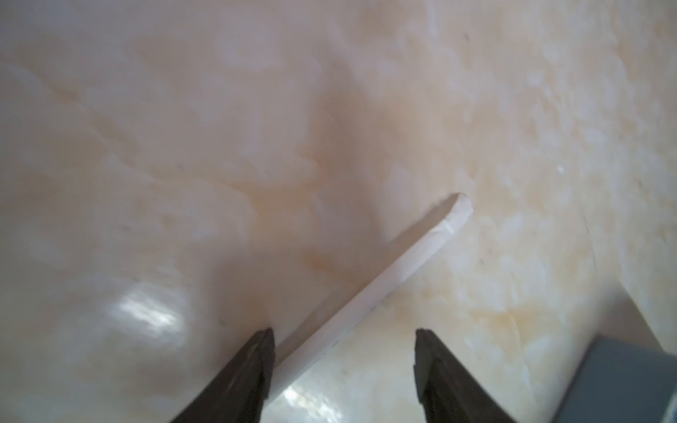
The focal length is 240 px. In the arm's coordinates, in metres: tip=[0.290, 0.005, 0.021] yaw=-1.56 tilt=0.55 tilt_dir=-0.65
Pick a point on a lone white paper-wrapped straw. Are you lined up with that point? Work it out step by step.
Lone white paper-wrapped straw: pixel (384, 289)
Going straight down, the gripper lands at: (332, 330)
Offset right in the picture ~ 0.025 m
Offset up in the picture ~ 0.014 m
Picture right, in the arm's axes = (cos(yaw), sin(yaw)) = (cos(-1.56), sin(-1.56)) = (0.011, -1.000)
Picture up, in the arm's axes = (-sin(yaw), cos(yaw)) = (1.000, 0.011)
Move = offset right * picture right + offset up * picture up = 0.025 * (0.011, -1.000) + 0.014 * (1.000, 0.011) = (0.014, -0.025) m
Goal = tip + move = (0.290, 0.005) + (0.014, -0.025) = (0.304, -0.020) m
Distance to move = sqrt(0.014**2 + (-0.025)**2) = 0.029 m
Lined up (within 0.02 m)? 0.029 >= 0.02, so no
